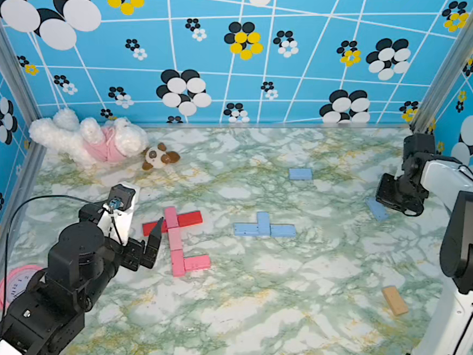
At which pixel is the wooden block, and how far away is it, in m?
(394, 297), 0.883 m
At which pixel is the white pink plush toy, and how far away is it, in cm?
(68, 139), 106.5 cm
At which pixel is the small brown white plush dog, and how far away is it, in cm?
(160, 155), 111.1 cm
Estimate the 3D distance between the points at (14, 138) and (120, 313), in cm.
60.2
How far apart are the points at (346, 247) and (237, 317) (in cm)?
32.2
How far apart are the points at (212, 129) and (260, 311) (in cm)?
56.2
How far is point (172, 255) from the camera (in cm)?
94.4
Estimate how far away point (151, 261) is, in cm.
64.9
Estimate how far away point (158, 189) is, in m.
1.077
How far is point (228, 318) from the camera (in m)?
0.865
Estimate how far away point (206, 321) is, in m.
0.863
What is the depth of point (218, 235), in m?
0.993
